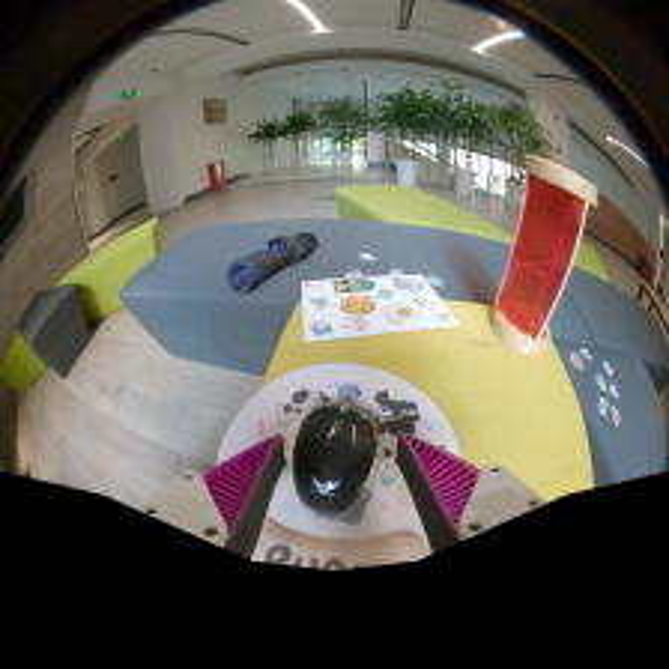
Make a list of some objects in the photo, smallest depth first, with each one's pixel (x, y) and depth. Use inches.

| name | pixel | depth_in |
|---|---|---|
| folded blue umbrella | [252, 270] | 19.2 |
| yellow-green bench | [380, 204] | 37.8 |
| red fire extinguisher box | [216, 174] | 160.2 |
| green potted plant | [344, 123] | 167.4 |
| green potted plant | [297, 126] | 177.2 |
| green potted plant | [267, 132] | 182.7 |

